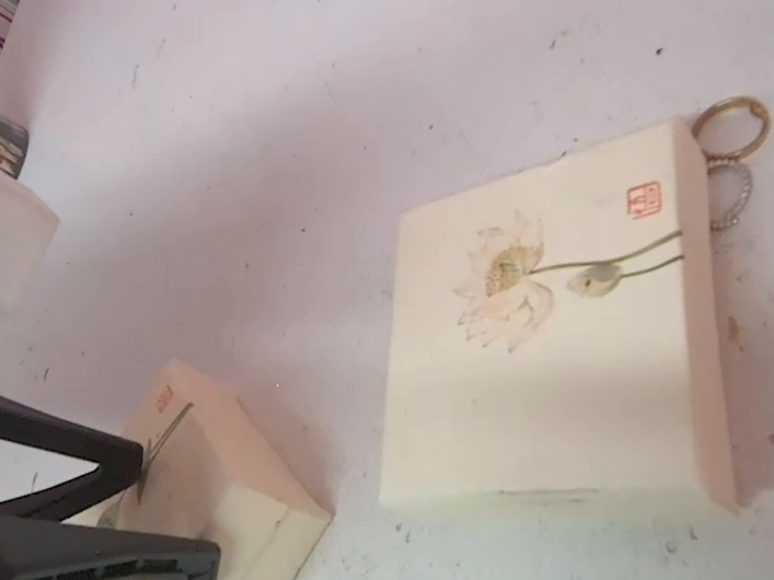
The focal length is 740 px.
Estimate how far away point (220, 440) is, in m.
0.27
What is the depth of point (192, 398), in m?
0.29
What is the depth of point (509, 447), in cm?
19.1
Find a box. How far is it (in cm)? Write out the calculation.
Location: (551, 358)
Endpoints: (528, 171), (558, 510)
Size in pixels = √((558 - 528)² + (510 - 171)²) = 340 px
Actual size ≈ 9.2 cm
Depth = focal length · actual size / size in pixels = 740 · 9.2 / 340 = 20.0 cm
